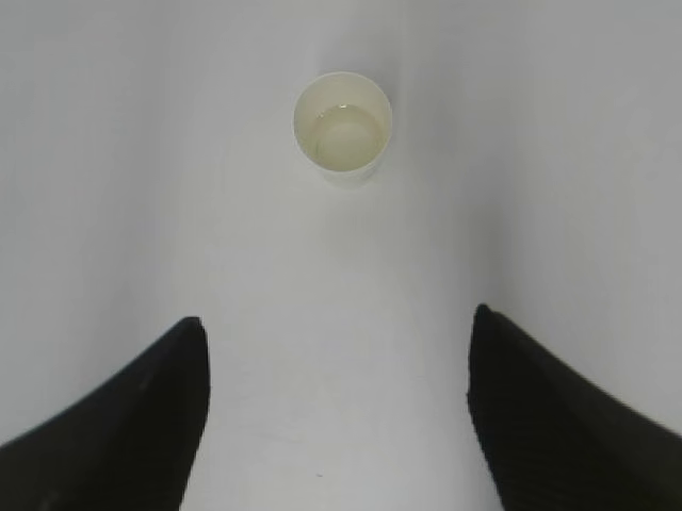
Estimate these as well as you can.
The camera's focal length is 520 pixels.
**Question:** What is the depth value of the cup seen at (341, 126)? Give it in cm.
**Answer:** 45 cm

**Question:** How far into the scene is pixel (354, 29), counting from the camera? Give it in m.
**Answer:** 0.47 m

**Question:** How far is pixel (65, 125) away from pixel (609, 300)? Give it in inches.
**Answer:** 19 in

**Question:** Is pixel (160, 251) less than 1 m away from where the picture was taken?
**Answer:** Yes

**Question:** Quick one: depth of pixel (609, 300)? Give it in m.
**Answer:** 0.42 m

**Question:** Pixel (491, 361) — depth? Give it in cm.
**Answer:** 11 cm

